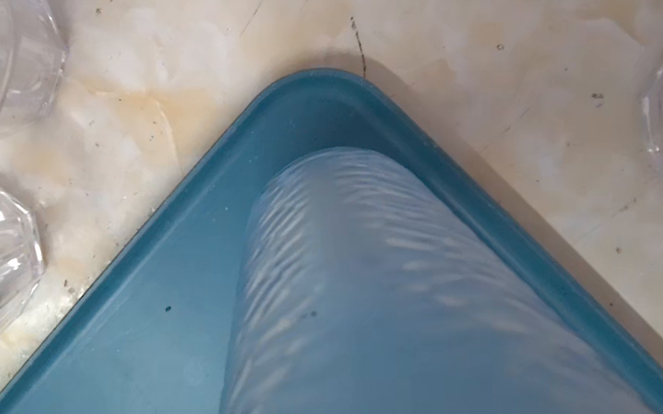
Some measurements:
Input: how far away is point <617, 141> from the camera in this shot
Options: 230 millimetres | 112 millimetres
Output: 230 millimetres
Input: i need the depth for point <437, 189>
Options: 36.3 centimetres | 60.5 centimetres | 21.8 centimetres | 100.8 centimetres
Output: 21.8 centimetres
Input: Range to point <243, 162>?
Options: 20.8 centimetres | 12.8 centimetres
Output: 20.8 centimetres
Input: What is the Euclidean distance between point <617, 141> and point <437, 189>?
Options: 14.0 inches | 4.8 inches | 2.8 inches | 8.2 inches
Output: 2.8 inches
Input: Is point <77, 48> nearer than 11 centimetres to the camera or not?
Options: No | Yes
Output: No
